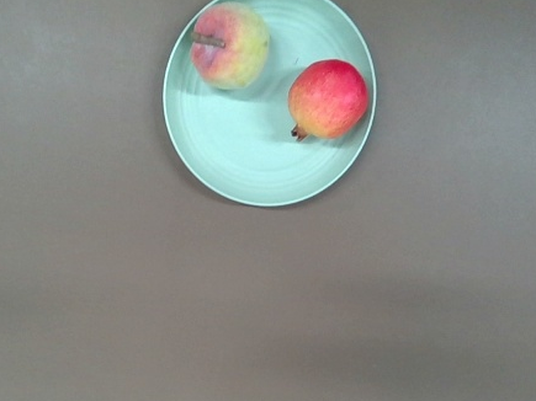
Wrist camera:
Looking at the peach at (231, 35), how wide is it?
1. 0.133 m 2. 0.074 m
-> 2
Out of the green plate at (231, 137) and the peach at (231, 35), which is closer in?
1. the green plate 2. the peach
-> 2
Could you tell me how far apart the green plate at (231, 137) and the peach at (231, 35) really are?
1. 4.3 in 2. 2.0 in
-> 1
